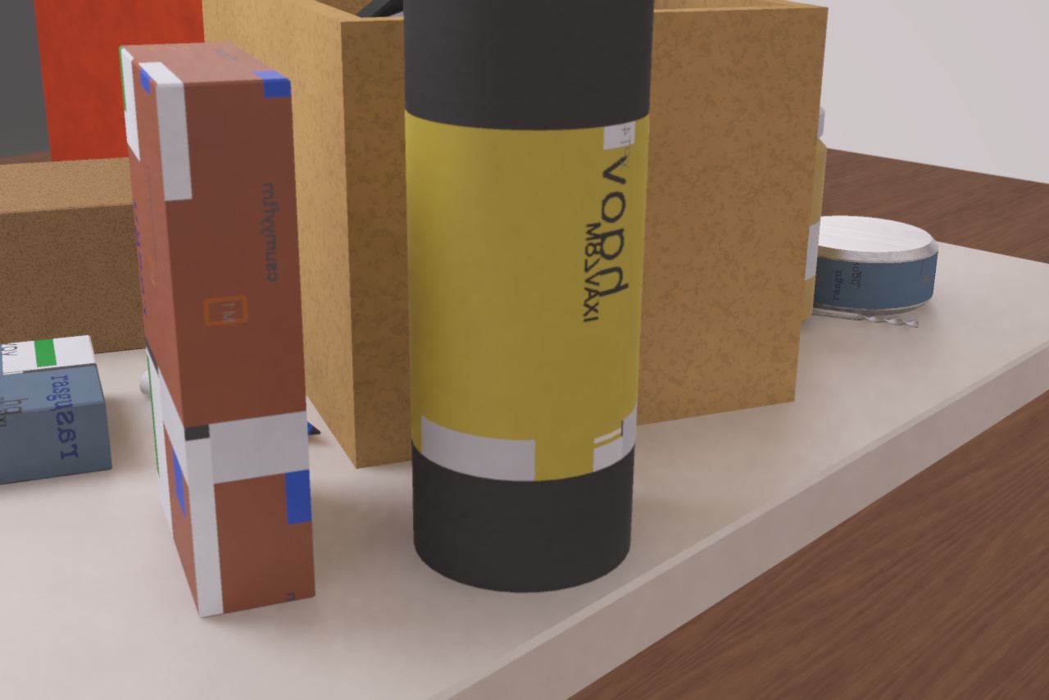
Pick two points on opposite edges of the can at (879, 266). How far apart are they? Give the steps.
Physical size ≈ 6.5 cm
Edges: (817, 261), (935, 272)
Size in pixels = √((935 - 817)² + (272 - 261)²) = 119 px
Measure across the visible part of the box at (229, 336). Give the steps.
Physical size ≈ 18.1 cm
Edges: (202, 43), (254, 608)
Size in pixels = √((254 - 202)² + (608 - 43)²) = 567 px
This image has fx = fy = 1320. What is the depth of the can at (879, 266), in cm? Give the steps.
Distance = focal length × physical size / size in pixels = 1320 × 6.5 / 119 = 72.1 cm
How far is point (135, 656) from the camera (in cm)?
39.1
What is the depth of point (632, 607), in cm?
43.6
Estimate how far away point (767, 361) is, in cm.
57.4
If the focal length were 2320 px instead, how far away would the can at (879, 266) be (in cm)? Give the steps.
Distance = focal length × physical size / size in pixels = 2320 × 6.5 / 119 = 126.7 cm
